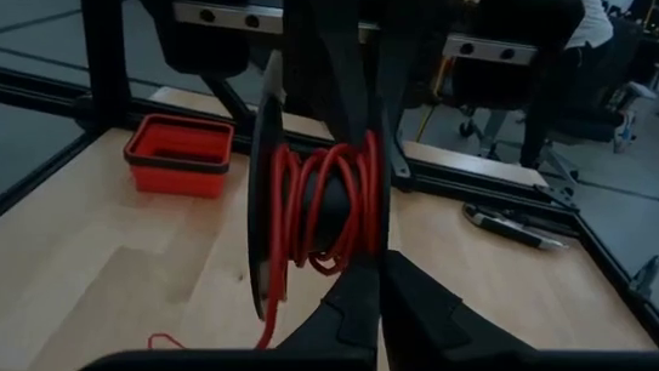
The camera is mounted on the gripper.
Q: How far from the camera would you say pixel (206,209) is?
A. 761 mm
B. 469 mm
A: B
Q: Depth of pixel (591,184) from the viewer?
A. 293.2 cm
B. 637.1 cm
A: A
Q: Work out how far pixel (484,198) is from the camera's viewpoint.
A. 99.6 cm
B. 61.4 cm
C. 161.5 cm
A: B
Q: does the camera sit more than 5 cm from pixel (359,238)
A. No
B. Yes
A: B
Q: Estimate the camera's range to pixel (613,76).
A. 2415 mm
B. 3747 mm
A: A
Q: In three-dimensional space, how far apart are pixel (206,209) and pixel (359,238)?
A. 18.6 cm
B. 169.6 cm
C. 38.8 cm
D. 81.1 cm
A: C
